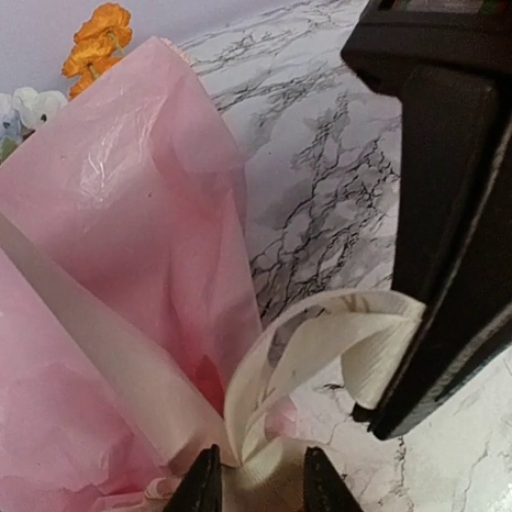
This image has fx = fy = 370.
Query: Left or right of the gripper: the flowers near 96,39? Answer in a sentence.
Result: The lateral correction needed for the flowers near 96,39 is to the left.
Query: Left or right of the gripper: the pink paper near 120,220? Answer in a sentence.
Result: The lateral correction needed for the pink paper near 120,220 is to the left.
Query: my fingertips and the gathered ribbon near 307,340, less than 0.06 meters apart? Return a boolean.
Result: True
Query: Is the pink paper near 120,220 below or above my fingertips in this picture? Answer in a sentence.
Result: The pink paper near 120,220 appears above the fingertips in the picture.
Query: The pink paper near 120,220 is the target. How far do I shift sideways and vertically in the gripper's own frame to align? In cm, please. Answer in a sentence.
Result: Aligning the claw with the pink paper near 120,220 in the tool frame takes 7.8 centimeters left and 3.1 centimeters up.
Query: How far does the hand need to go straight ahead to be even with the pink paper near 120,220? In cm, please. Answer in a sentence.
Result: Measured along the approach axis, the fingertips are short of the pink paper near 120,220 by 12.7 centimeters.
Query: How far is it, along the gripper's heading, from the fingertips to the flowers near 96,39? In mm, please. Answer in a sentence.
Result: Measured along the approach axis, the fingertips are short of the flowers near 96,39 by 324 millimeters.
